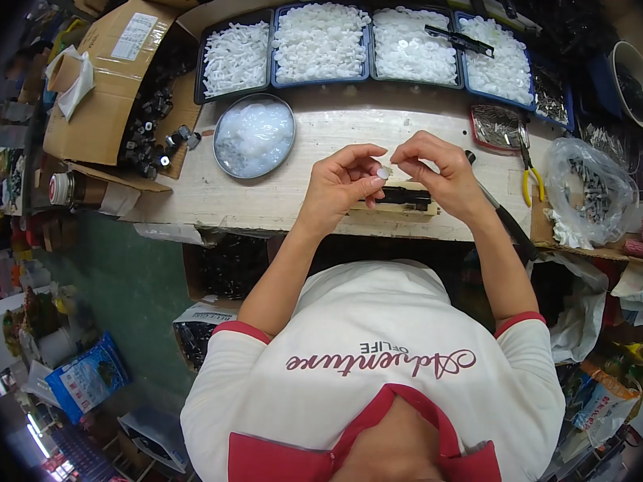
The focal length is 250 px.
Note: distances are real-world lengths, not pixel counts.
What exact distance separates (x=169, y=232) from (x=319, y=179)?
1.127 feet

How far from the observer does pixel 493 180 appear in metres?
0.329

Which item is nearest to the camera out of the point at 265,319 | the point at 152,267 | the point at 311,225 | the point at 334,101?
the point at 311,225

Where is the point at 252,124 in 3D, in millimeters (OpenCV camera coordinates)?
(-110, -180, 347)

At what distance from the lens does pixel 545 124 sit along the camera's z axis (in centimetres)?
28.8

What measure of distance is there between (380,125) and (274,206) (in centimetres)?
21.1

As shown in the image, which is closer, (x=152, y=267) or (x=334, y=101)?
(x=334, y=101)

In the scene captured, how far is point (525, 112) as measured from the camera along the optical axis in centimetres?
29.3

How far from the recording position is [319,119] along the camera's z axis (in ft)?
1.176

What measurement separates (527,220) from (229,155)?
53.3 cm

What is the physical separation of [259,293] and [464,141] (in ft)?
1.263

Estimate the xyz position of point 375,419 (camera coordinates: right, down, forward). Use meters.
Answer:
(0.040, 0.144, 0.158)

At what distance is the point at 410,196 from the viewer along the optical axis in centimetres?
33.3

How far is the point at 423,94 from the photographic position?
1.073 ft

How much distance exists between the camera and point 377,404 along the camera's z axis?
0.168 m

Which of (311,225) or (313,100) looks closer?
(311,225)

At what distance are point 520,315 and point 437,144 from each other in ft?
0.828

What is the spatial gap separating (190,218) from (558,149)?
26.34 inches

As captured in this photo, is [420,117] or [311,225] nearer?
[311,225]

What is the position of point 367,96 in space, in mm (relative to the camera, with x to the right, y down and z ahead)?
(71, -231, 344)

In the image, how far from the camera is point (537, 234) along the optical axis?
320mm

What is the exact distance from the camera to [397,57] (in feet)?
0.915

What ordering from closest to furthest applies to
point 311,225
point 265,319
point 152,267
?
1. point 311,225
2. point 265,319
3. point 152,267
